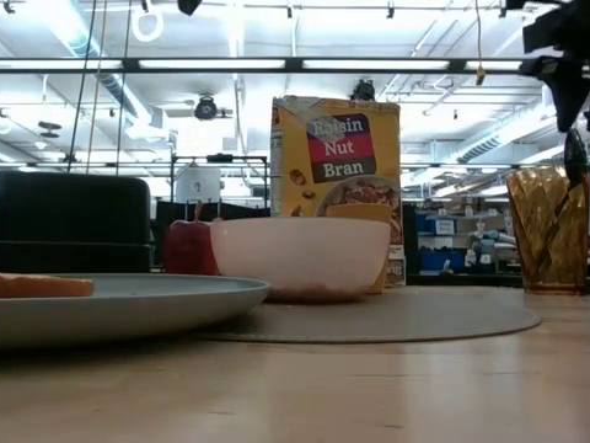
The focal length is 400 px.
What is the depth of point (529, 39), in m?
0.46
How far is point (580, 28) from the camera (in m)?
0.43
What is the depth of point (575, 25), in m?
0.41
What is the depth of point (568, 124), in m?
0.49
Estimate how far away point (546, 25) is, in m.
0.43
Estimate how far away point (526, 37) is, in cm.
46.4
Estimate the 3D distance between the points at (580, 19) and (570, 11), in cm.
1.2
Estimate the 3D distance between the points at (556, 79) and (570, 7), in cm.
9.9
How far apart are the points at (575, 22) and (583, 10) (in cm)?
1.3
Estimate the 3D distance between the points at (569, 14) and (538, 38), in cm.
3.6
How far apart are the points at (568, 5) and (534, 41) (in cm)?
4.3
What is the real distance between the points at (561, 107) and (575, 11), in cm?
12.1
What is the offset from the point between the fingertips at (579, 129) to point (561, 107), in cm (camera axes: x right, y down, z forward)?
-1.0, -3.1, 1.6
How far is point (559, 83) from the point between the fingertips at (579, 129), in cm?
6.3
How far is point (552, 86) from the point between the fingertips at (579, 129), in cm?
6.5
